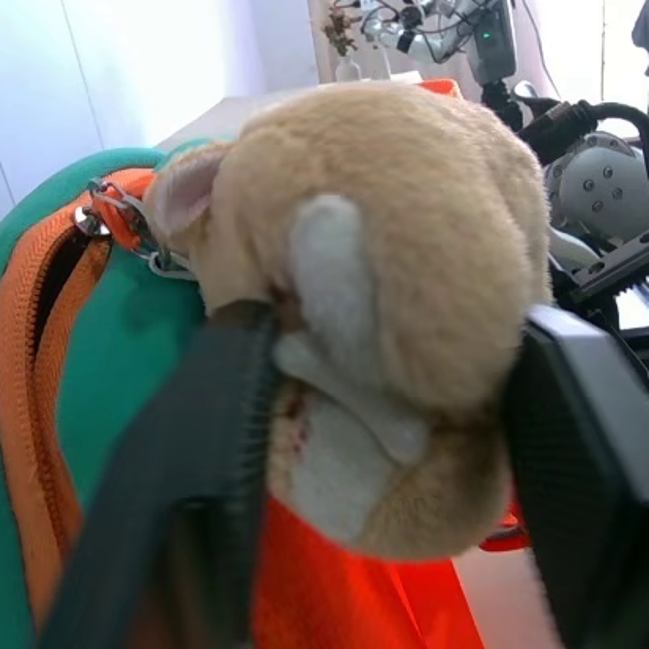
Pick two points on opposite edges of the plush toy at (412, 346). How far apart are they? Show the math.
Actual size: about 7.2 cm
Endpoints: (299, 95), (494, 526)
Size in the image = sqrt((494 - 299)^2 + (526 - 95)^2) = 473 px
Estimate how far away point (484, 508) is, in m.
0.090
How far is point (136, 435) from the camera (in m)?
0.070
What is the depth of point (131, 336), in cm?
11.4
